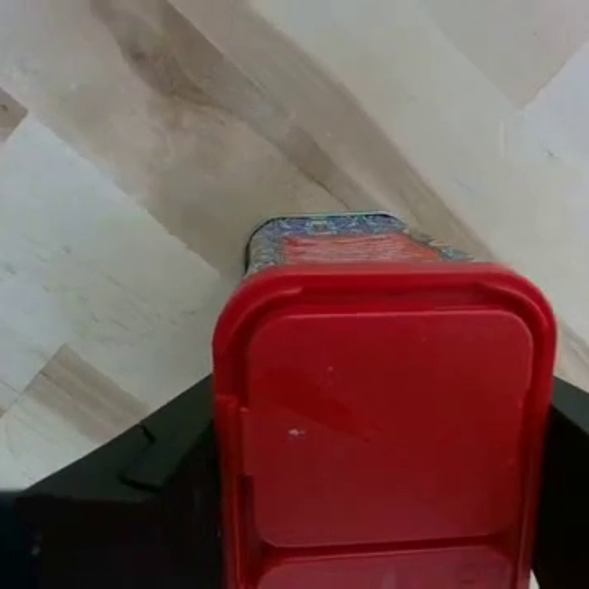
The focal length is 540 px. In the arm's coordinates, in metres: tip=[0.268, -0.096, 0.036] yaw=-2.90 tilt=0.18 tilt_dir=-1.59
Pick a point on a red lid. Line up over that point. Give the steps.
Red lid: pixel (383, 359)
Spot straight below the gripper: (379, 380)
Error right in the picture ~ -0.005 m
Error up in the picture ~ 0.017 m
Picture right, in the arm's axes = (cos(yaw), sin(yaw)) = (cos(-2.90), sin(-2.90)) = (-0.971, -0.239)
Picture up, in the arm's axes = (-sin(yaw), cos(yaw)) = (0.239, -0.971)
Move = error right * picture right + error up * picture up = -0.005 * (-0.971, -0.239) + 0.017 * (0.239, -0.971) = (0.009, -0.015) m
Target = tip + move = (0.268, -0.096) + (0.009, -0.015) = (0.277, -0.111) m
Length of the move = sqrt(0.009**2 + (-0.015)**2) = 0.017 m
Lined up already (within 0.02 m)? 0.017 < 0.02, so yes
